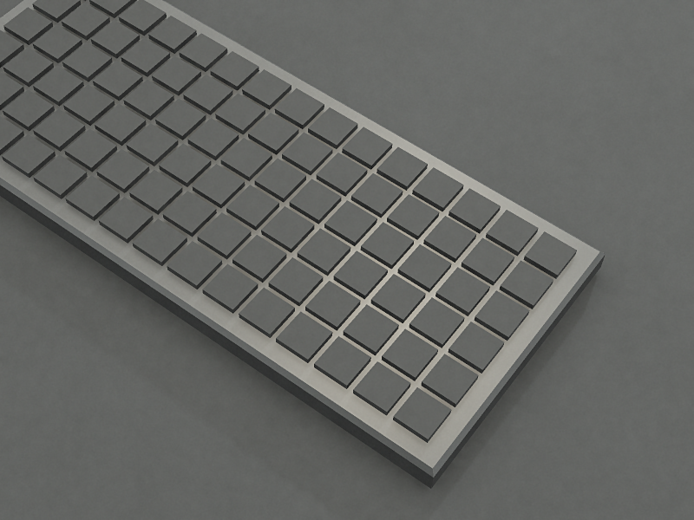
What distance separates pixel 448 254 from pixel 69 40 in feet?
0.69

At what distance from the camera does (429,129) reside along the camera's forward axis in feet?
1.89

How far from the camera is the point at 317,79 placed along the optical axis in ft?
1.95

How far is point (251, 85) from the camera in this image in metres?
0.57

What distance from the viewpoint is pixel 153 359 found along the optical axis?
19.73 inches

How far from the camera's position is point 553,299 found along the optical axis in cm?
50.7

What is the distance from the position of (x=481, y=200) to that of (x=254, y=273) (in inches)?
4.08

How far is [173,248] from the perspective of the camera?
1.681ft

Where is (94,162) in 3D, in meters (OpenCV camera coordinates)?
(-0.110, -0.042, 0.537)

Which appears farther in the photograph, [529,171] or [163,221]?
[529,171]

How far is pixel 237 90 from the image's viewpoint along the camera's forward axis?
56.8 cm

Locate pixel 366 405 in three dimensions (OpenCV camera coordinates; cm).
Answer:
(0.8, 5.6, 47.6)

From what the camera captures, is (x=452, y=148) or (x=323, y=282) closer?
(x=323, y=282)

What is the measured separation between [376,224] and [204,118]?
0.10 meters

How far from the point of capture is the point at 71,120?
55.0 cm
